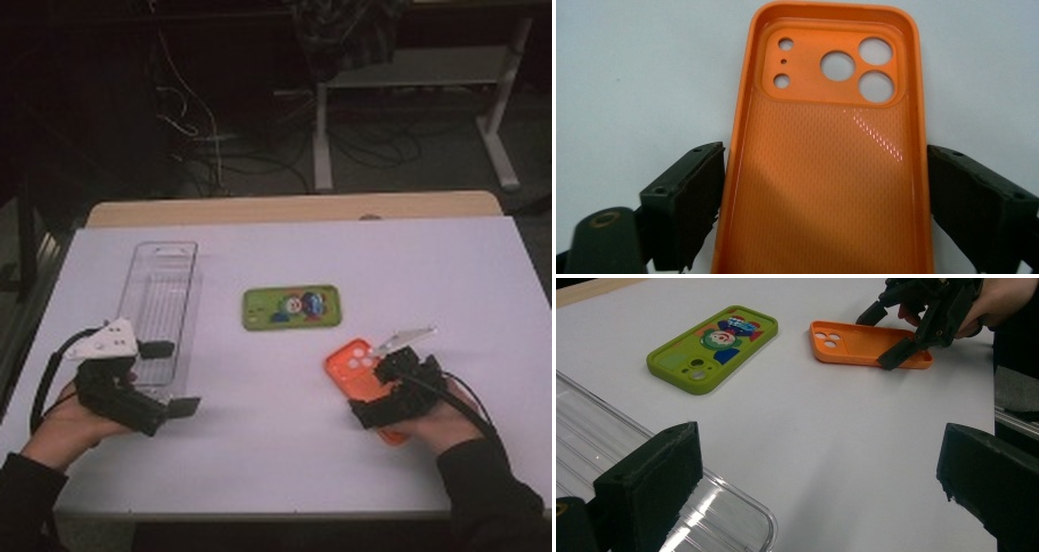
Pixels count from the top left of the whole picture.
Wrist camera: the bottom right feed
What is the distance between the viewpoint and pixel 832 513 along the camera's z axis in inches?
7.04

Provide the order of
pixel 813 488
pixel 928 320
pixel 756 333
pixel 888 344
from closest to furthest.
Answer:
pixel 813 488 → pixel 928 320 → pixel 756 333 → pixel 888 344

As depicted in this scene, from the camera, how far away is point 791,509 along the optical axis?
0.580 ft

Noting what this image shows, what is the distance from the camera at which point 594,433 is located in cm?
19.4

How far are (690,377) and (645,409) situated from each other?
47 millimetres

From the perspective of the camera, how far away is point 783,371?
0.895 feet

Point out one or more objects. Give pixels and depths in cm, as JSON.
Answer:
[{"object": "orange case", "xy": [864, 347], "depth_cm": 32.0}]

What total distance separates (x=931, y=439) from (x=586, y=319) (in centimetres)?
40.5

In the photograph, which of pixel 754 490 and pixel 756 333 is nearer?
pixel 754 490

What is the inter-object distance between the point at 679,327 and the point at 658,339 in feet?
0.105

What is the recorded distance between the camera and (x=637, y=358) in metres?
0.256

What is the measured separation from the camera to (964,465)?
7.5cm

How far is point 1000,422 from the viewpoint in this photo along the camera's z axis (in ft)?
3.922

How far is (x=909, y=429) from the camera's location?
0.242 meters

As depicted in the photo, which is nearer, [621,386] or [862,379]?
[621,386]

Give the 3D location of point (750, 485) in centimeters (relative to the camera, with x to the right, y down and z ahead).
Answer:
(-3.5, 5.2, 18.4)

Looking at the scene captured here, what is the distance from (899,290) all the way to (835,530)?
278 mm

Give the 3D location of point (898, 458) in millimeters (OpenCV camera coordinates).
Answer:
(89, 39, 218)
